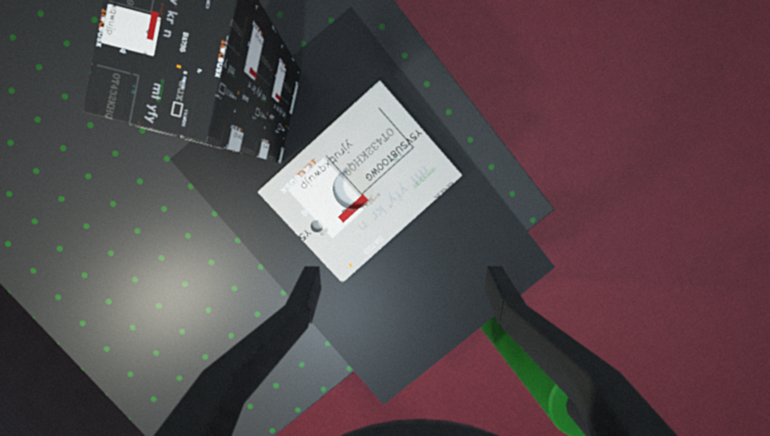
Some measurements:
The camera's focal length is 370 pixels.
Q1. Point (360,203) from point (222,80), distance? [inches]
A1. 9.0 inches

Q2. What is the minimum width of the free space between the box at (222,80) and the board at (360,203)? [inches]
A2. 0.4 inches

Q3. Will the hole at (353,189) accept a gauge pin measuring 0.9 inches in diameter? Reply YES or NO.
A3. YES

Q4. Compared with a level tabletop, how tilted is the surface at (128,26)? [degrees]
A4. 0 degrees

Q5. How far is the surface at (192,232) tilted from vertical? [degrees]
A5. 90 degrees

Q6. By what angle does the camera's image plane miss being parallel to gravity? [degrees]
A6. 85 degrees

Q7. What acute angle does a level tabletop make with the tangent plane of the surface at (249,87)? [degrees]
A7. 90 degrees

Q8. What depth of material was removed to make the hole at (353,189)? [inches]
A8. 0.5 inches

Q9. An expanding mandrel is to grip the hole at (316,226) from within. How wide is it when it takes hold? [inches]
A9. 0.6 inches

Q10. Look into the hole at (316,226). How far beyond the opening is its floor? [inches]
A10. 0.3 inches

